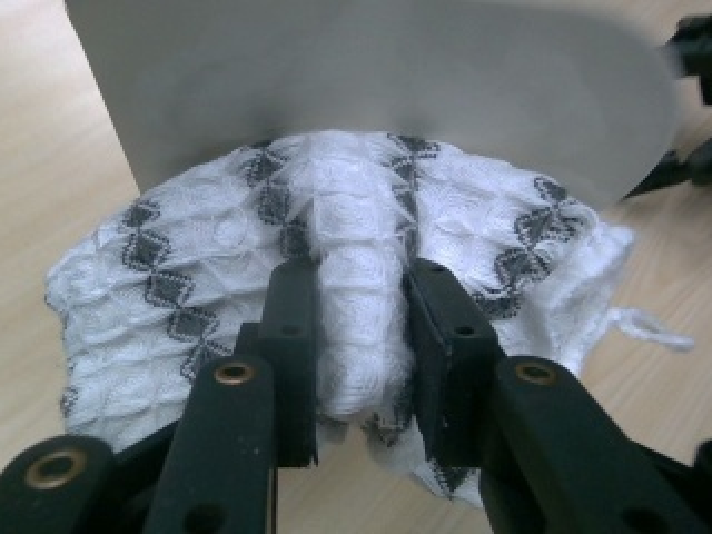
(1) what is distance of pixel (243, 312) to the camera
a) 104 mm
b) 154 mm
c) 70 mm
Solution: a) 104 mm
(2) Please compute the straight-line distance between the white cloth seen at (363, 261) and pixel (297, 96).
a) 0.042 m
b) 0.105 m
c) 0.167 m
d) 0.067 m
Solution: a) 0.042 m
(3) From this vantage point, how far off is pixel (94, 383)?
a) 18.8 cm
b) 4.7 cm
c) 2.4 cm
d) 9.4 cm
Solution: d) 9.4 cm
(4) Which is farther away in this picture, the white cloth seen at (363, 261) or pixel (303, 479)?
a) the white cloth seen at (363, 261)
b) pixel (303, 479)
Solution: b) pixel (303, 479)
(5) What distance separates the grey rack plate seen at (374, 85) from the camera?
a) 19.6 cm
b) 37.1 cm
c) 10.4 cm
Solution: c) 10.4 cm
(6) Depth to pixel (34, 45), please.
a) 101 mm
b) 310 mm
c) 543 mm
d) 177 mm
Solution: b) 310 mm
